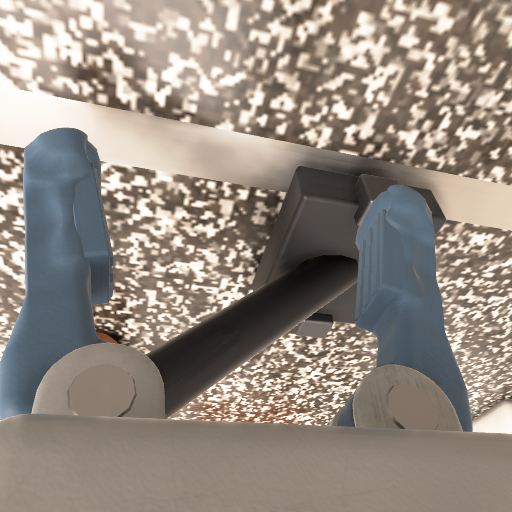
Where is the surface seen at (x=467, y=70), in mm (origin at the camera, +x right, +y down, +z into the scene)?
(106, -93, 220)

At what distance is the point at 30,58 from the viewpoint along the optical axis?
0.667 ft

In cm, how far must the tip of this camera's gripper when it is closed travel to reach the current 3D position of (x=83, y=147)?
4.2

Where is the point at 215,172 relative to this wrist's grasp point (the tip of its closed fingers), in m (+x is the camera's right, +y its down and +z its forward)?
(-0.019, -0.031, 0.134)

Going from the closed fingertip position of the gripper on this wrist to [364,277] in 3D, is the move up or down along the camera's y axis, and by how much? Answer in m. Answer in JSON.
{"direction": "down", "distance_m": 0.024}

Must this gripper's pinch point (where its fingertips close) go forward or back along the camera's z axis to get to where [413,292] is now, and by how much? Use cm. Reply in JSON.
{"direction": "back", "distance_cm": 2.6}

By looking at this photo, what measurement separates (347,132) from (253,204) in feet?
0.235

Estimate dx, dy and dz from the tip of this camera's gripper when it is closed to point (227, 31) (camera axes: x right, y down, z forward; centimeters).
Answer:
(-0.9, -8.4, 7.8)

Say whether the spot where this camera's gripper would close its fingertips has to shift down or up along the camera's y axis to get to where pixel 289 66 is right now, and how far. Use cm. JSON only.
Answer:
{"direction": "up", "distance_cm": 7.4}

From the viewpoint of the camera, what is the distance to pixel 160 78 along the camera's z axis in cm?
21.4

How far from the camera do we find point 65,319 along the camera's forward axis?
72 mm

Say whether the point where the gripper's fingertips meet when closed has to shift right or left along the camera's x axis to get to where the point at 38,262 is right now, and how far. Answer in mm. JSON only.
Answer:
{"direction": "left", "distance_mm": 35}

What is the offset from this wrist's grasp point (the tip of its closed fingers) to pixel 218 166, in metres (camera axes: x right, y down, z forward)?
(-0.017, -0.034, 0.131)

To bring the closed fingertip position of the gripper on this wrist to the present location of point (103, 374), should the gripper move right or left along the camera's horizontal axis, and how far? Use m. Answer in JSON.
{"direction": "left", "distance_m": 0.018}

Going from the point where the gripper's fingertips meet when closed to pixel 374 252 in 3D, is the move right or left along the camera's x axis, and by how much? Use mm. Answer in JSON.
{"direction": "right", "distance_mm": 34}

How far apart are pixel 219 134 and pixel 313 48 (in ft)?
0.213

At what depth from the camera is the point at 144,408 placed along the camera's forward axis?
63 mm

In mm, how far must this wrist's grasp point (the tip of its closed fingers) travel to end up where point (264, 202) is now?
154

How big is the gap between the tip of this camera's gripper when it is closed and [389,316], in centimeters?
5.3

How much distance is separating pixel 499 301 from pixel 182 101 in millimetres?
306
